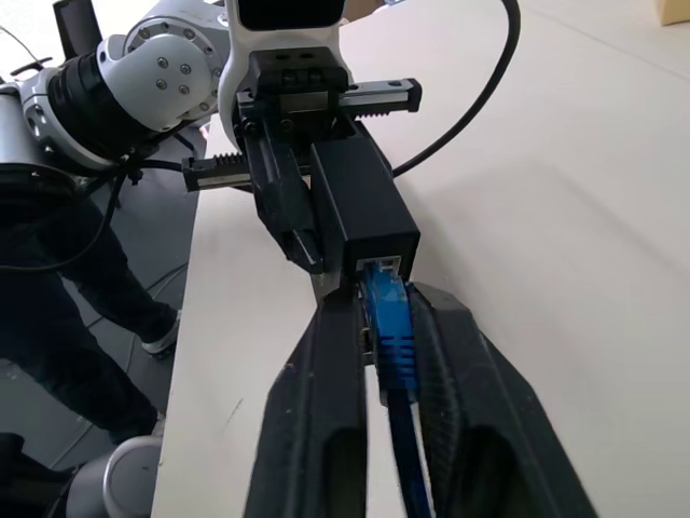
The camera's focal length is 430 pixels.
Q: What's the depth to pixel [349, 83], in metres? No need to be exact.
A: 0.17 m
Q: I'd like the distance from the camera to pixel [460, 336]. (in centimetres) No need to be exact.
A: 7 cm
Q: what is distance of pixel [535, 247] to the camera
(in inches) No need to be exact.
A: 10 in
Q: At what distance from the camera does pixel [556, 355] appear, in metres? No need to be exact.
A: 0.20 m
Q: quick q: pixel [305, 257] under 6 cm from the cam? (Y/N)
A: N
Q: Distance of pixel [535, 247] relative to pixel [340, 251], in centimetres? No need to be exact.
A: 18 cm
